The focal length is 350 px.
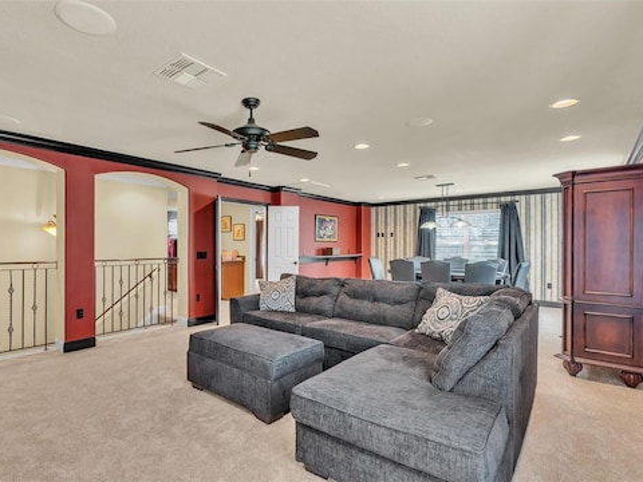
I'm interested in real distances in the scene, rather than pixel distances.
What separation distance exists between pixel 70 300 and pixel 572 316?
5407 millimetres

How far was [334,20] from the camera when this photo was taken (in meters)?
1.86

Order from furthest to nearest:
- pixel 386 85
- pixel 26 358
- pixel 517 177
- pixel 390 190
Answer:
1. pixel 390 190
2. pixel 517 177
3. pixel 26 358
4. pixel 386 85

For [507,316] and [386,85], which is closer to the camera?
[507,316]

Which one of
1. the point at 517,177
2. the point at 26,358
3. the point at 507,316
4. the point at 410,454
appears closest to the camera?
the point at 410,454

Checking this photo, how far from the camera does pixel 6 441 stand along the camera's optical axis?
206cm

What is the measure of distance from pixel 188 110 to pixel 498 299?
9.37 feet

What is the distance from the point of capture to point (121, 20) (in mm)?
1735

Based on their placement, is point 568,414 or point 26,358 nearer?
point 568,414

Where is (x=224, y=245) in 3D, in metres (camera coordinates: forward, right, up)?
(8.38, -2.39, -0.12)

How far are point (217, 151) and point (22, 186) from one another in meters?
3.43

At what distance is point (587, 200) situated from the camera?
3655 mm

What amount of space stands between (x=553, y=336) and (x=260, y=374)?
4.51 m

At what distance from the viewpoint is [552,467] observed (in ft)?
7.17

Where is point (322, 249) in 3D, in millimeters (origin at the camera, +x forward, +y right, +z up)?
(8777, -36, -217)

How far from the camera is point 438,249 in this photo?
9.22 metres

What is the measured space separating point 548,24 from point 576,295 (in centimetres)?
268

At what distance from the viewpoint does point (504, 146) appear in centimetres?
450

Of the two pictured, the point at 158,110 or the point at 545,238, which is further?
the point at 545,238

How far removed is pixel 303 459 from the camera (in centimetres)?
198

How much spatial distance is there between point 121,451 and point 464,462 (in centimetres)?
192

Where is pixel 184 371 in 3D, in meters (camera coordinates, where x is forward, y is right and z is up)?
(3.38, -1.38, -1.30)

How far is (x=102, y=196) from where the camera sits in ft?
18.8
